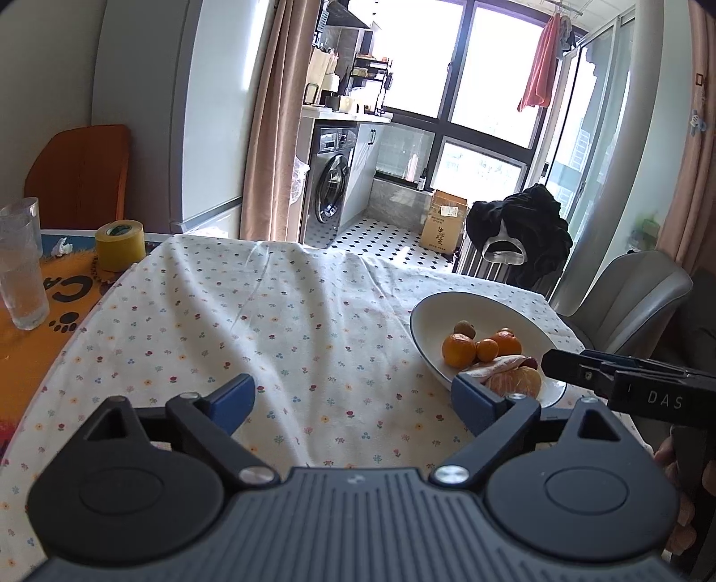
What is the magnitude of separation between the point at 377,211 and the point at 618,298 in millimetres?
2229

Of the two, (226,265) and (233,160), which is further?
(233,160)

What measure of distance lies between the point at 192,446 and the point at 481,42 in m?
2.993

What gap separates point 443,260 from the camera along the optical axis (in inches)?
95.88

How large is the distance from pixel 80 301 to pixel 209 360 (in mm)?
221

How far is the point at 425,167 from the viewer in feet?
8.781

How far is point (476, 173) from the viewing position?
2576 mm

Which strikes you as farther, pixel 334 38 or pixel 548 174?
pixel 334 38

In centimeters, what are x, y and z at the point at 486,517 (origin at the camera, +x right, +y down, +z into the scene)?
(2.3, 3.9, 4.6)

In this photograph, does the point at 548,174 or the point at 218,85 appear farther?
the point at 548,174

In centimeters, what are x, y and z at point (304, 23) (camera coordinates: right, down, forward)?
(-18.4, -100.7, 90.2)

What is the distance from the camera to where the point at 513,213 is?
114.6 centimetres

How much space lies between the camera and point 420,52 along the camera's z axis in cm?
220.2

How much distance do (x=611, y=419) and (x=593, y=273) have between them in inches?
54.46

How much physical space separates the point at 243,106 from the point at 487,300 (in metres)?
0.985

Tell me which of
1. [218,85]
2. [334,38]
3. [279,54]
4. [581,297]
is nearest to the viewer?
[218,85]

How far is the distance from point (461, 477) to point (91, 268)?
526mm

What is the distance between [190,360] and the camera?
29.6 centimetres

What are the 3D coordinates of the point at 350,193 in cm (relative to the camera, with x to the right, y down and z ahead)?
(-2.5, -75.4, 231.9)

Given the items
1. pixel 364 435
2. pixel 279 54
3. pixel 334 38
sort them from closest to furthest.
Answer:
pixel 364 435 < pixel 279 54 < pixel 334 38

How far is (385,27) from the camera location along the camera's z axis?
6.655 ft

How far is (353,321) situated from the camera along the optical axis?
40.3cm

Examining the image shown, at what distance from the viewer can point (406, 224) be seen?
287.1 cm
